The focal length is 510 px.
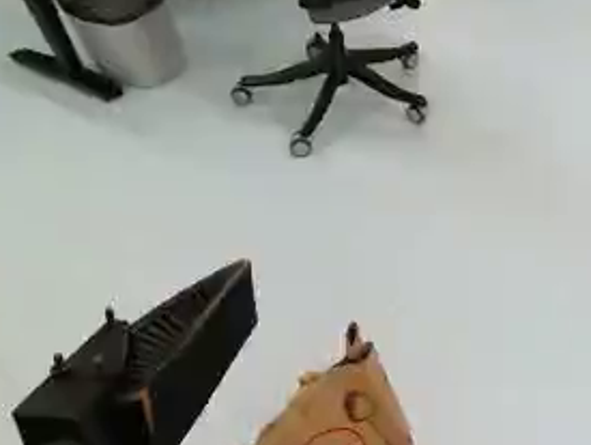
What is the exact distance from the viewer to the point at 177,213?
5.099 ft

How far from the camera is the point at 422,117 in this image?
5.328ft

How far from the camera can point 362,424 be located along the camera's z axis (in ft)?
2.615

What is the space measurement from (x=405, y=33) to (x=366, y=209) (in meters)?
1.084

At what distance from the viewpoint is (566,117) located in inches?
59.99

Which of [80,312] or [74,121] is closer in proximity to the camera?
[80,312]

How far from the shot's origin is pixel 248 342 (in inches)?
47.51

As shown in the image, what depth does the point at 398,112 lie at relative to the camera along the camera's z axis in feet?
5.602

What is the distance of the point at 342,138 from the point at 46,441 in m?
1.571

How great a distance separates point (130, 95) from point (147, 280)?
92.1 centimetres

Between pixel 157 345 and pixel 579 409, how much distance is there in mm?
1009

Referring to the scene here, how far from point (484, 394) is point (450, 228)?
0.448 meters

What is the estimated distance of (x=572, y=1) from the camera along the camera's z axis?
83.61 inches

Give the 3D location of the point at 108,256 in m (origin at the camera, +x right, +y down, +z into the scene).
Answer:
(-0.447, 0.081, 1.486)

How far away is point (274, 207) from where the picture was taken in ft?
4.887

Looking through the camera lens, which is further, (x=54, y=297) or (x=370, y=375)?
(x=54, y=297)

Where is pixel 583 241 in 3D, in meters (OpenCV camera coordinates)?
(0.714, 0.062, 1.172)

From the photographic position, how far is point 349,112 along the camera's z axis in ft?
5.762

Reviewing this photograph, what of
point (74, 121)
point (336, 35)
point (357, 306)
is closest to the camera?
point (357, 306)

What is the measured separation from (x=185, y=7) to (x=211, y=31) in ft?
1.076

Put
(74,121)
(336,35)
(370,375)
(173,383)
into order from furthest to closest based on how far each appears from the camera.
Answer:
(74,121), (336,35), (370,375), (173,383)

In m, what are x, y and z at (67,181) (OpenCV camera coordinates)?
(-0.642, -0.127, 1.750)

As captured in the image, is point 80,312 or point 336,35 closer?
point 80,312
